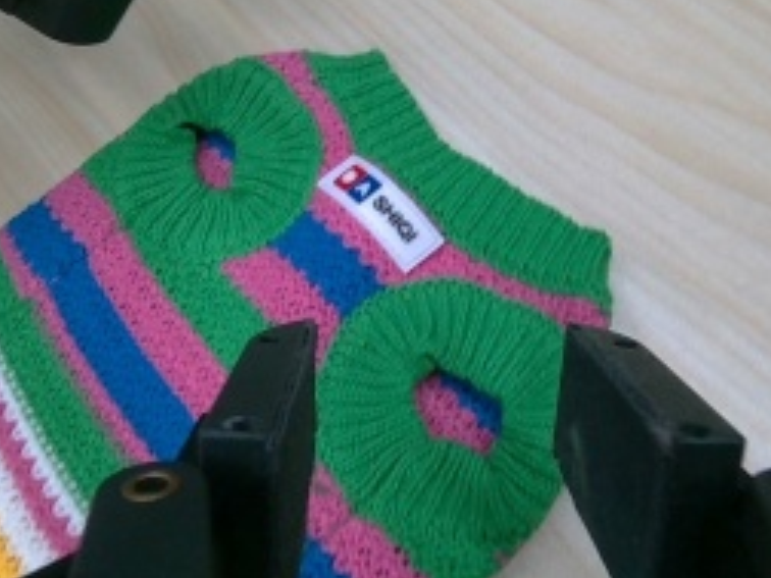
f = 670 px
What does the white label measure across?
a. 1.5 centimeters b. 3.2 centimeters
a
